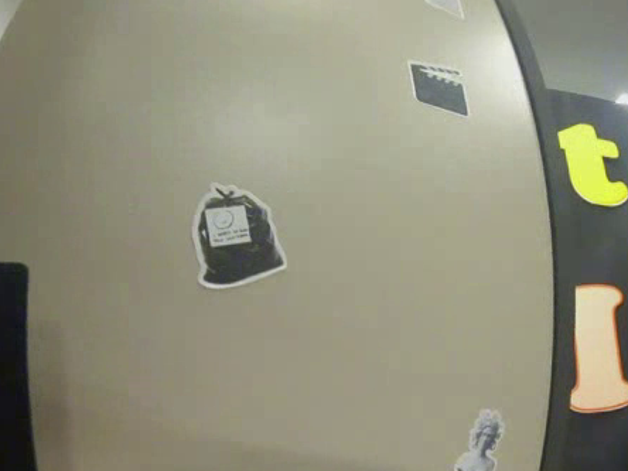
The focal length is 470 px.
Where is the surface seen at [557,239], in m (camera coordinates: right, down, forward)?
(0.173, -0.007, 0.292)

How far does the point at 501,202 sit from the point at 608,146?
986 mm

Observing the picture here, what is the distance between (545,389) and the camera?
266 millimetres

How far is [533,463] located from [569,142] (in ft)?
3.325

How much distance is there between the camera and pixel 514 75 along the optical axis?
33.2cm

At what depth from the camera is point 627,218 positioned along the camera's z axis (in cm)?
88.1

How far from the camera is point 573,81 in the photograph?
1111mm

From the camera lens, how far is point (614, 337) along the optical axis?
739mm

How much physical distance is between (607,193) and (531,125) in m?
0.803

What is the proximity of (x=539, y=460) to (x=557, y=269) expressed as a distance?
154 mm

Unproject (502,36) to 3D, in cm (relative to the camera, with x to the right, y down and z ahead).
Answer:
(16.5, -21.6, 34.6)

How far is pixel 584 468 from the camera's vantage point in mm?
611

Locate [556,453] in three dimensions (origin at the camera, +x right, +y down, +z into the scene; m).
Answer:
(0.181, 0.164, 0.256)

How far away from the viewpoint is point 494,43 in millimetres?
338

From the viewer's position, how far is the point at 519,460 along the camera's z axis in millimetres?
248

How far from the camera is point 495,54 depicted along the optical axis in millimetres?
333
